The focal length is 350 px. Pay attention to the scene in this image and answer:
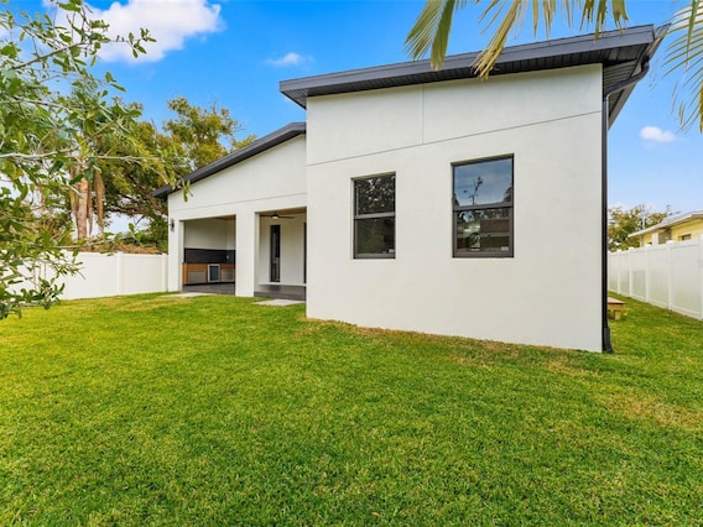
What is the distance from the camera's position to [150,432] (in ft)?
9.29

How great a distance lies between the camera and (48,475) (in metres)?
2.31

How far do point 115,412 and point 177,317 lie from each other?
463cm

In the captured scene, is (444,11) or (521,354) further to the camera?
(521,354)

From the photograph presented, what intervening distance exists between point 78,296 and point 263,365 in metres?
9.85

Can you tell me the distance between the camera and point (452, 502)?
6.84 ft

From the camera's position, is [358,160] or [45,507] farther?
[358,160]

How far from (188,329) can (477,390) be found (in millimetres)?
5057

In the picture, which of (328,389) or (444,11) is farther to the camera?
(328,389)

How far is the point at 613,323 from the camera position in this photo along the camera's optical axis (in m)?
6.92

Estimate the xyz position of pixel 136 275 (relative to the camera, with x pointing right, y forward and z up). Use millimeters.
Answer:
(-7504, 12178, -411)

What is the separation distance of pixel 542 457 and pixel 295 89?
697 cm

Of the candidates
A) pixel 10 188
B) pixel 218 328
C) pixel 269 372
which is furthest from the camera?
pixel 218 328

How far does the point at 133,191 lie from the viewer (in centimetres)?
1870

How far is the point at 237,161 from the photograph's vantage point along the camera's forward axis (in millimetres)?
10657

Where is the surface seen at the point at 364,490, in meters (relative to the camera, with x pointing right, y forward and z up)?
(0.08, 2.19, -1.41)

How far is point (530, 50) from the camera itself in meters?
4.91

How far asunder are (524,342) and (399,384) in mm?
2536

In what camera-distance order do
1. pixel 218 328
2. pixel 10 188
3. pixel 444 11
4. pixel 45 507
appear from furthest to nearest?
1. pixel 218 328
2. pixel 444 11
3. pixel 45 507
4. pixel 10 188

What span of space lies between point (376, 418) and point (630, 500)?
1724 millimetres

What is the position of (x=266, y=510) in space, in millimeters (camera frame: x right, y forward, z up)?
(-489, 2021, -1421)

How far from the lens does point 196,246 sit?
13960mm

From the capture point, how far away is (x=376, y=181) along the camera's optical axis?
6.68m
